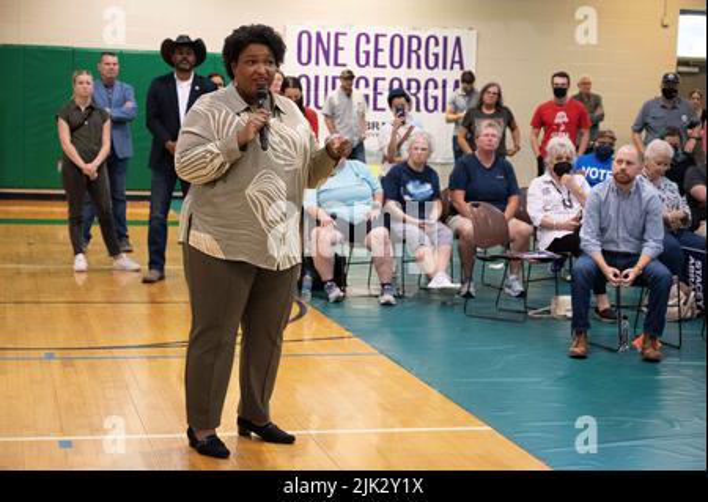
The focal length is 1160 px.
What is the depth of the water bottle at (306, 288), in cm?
896.1
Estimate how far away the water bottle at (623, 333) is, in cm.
730.5
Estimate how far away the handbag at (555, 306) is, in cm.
836.7
